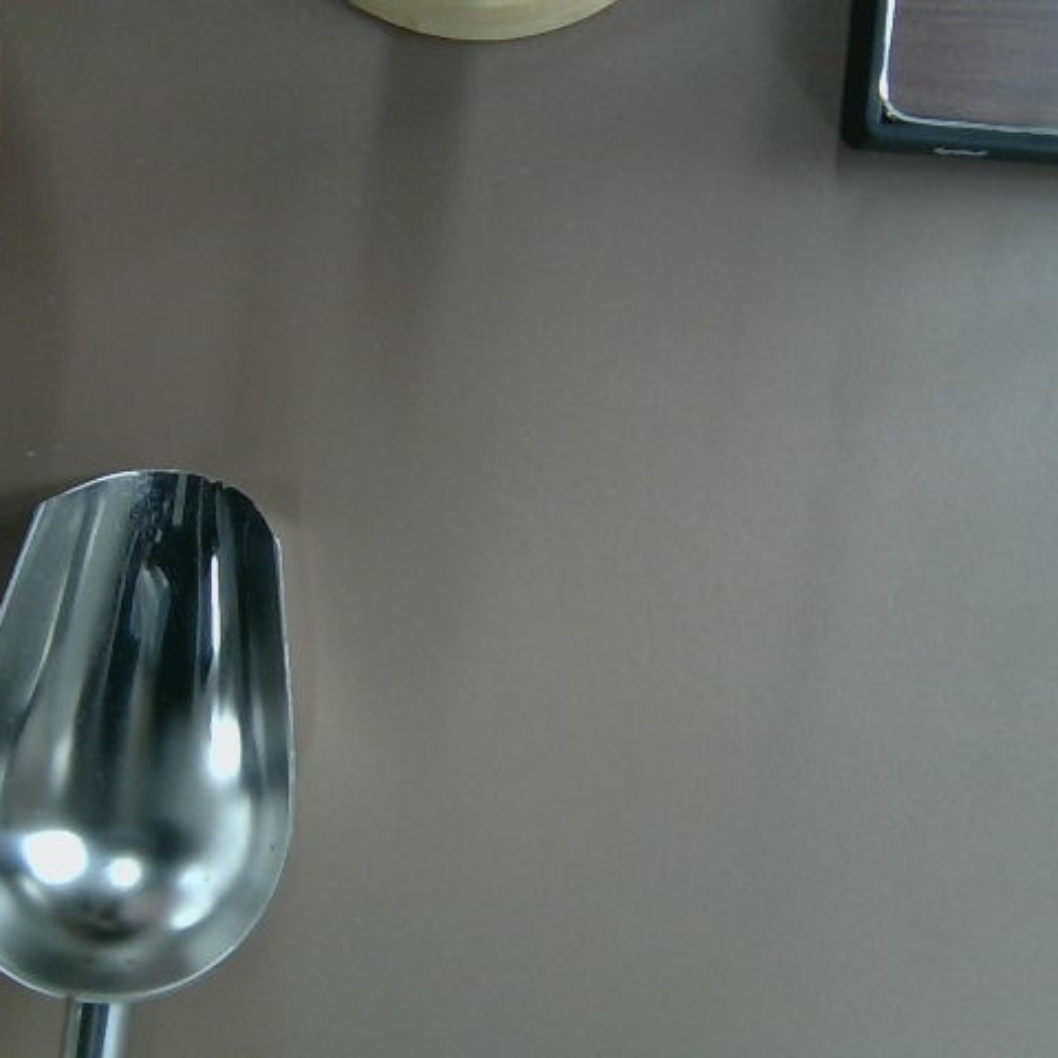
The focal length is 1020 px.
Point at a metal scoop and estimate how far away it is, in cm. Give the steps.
Pixel: (126, 706)
Opposite edges: (61, 998), (213, 482)
Apparent size = sqrt((213 - 61)^2 + (998 - 482)^2) = 538 px
True size ≈ 14.8 cm
Depth = focal length * true size / apparent size = 1020 * 14.8 / 538 = 28.1 cm
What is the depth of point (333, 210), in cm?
30.6
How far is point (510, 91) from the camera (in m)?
0.305
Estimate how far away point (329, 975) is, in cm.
33.4
